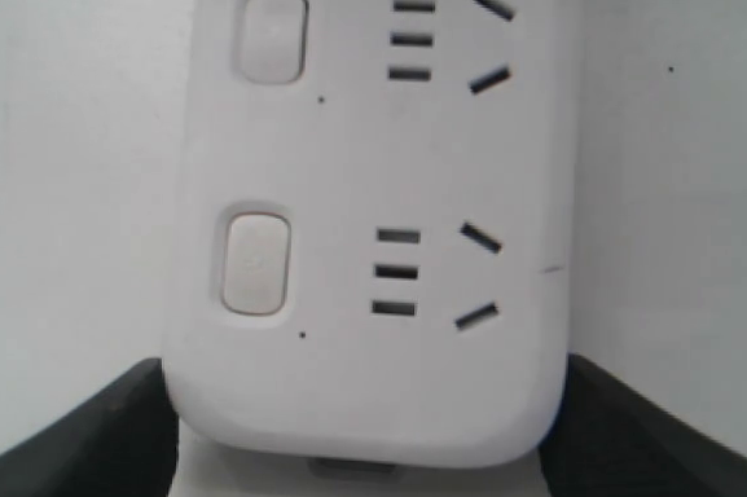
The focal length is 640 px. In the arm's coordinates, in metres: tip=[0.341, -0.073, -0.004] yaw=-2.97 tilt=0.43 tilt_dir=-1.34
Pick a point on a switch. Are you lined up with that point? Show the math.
Switch: pixel (276, 12)
Where the gripper would land: (365, 428)
Error right in the image ≈ -0.017 m
Error up in the image ≈ 0.077 m
Image right, in the arm's axes = (cos(yaw), sin(yaw)) = (cos(-2.97), sin(-2.97)) = (-0.985, -0.171)
Image up, in the arm's axes = (-sin(yaw), cos(yaw)) = (0.171, -0.985)
Move = error right · image right + error up · image up = -0.017 · (-0.985, -0.171) + 0.077 · (0.171, -0.985) = (0.030, -0.073) m
New position = tip + move = (0.341, -0.073) + (0.030, -0.073) = (0.371, -0.146) m
Length of the move = √(0.030² + (-0.073)²) = 0.079 m
Lined up (within 0.02 m)? 0.079 ≥ 0.02, so no
